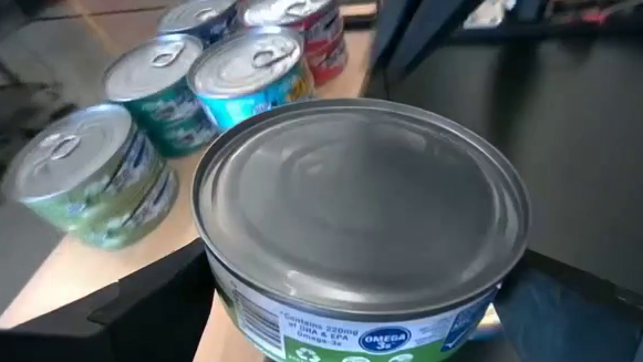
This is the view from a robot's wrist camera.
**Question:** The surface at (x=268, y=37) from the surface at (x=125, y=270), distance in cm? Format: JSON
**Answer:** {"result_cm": 18.9}

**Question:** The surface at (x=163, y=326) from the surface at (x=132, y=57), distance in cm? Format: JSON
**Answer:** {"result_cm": 28.9}

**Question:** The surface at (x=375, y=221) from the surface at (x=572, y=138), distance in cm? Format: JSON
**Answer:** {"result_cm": 40.8}

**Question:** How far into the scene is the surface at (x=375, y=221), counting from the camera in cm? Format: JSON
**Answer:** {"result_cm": 8.3}

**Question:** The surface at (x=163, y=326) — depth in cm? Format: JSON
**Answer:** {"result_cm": 7.4}

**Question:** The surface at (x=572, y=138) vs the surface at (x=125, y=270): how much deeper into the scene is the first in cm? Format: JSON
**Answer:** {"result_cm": 15.2}

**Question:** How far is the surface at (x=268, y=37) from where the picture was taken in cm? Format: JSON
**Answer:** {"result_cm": 25.6}

